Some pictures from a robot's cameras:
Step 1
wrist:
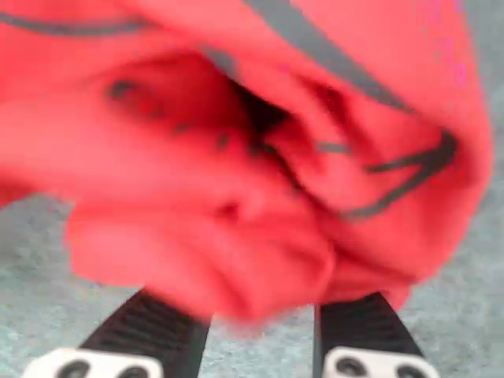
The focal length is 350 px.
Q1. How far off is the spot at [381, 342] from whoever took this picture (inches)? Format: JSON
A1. {"estimate_in": 3.2}

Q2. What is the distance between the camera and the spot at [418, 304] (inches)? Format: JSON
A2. {"estimate_in": 6.5}

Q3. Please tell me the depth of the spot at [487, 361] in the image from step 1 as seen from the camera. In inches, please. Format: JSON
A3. {"estimate_in": 7.2}

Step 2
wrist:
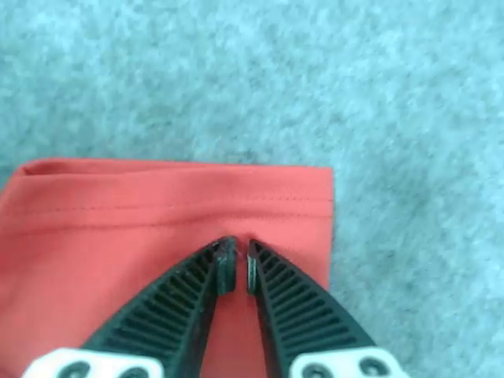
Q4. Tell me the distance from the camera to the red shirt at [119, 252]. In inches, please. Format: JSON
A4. {"estimate_in": 4.5}

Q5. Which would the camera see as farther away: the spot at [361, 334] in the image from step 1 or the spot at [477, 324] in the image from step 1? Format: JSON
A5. {"estimate": "spot at [477, 324] in the image from step 1"}

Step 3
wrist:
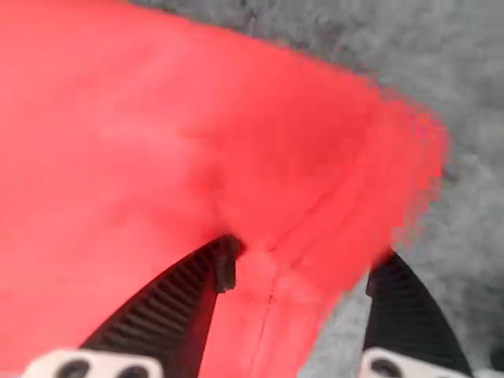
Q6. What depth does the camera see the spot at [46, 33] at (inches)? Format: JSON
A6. {"estimate_in": 3.7}

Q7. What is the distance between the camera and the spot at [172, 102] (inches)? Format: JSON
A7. {"estimate_in": 4.2}

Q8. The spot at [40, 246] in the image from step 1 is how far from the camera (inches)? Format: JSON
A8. {"estimate_in": 6.1}

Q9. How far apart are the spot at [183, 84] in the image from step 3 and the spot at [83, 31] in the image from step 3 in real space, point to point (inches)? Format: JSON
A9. {"estimate_in": 1.1}

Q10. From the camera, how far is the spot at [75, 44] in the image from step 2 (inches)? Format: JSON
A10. {"estimate_in": 4.3}

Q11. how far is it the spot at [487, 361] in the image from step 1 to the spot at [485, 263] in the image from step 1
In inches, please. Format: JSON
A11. {"estimate_in": 2.7}

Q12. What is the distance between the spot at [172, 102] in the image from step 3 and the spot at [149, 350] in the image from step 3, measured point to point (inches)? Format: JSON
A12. {"estimate_in": 2.6}

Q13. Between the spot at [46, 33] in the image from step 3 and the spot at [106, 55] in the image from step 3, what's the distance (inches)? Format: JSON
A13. {"estimate_in": 0.6}

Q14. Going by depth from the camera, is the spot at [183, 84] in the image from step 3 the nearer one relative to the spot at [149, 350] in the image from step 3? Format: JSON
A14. {"estimate": false}

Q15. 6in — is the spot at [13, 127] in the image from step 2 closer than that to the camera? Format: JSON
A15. {"estimate": true}

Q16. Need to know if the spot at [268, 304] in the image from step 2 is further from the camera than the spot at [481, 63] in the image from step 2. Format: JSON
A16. {"estimate": false}

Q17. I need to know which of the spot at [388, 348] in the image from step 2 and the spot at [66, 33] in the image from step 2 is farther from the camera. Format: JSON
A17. {"estimate": "spot at [388, 348] in the image from step 2"}

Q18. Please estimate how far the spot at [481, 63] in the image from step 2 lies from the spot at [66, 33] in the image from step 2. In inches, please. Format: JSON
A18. {"estimate_in": 5.9}

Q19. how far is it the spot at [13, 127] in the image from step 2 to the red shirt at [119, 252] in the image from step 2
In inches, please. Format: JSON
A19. {"estimate_in": 1.9}

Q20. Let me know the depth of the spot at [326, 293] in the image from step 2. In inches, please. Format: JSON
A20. {"estimate_in": 3.8}

